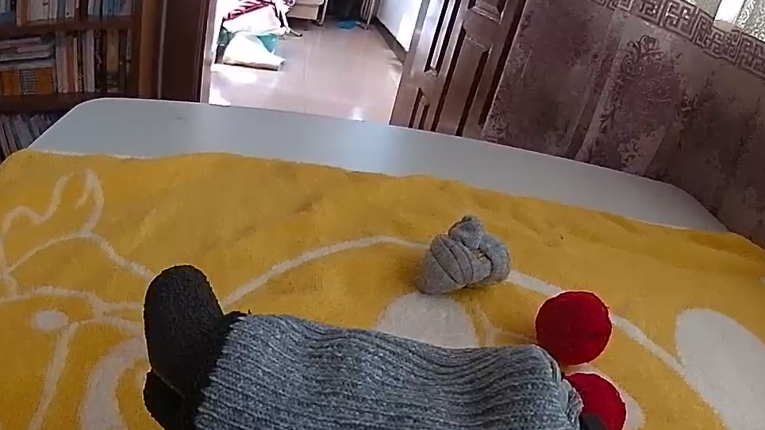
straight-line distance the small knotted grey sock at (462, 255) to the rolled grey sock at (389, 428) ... 18.3 centimeters
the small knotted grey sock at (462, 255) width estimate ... 4.9 centimeters
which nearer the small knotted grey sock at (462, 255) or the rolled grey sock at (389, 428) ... The rolled grey sock
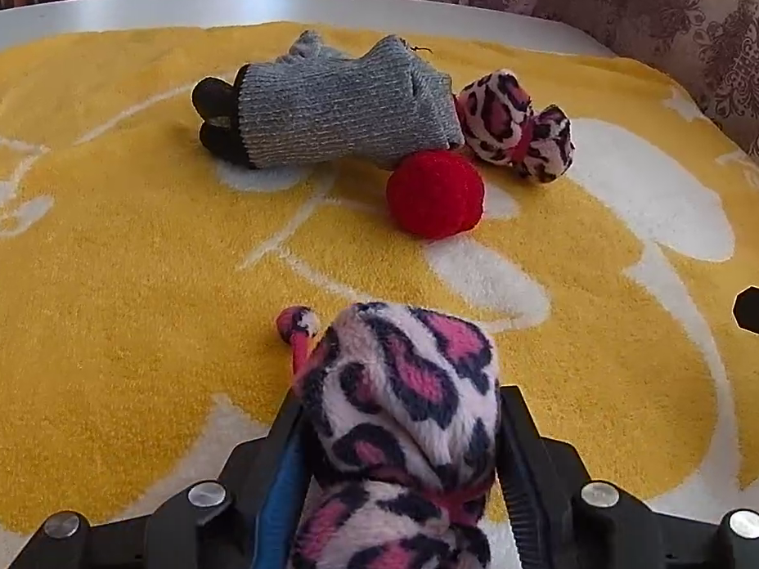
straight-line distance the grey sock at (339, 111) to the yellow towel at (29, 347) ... 14.4 centimeters
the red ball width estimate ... 4.1 centimeters
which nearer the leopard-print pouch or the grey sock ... The leopard-print pouch
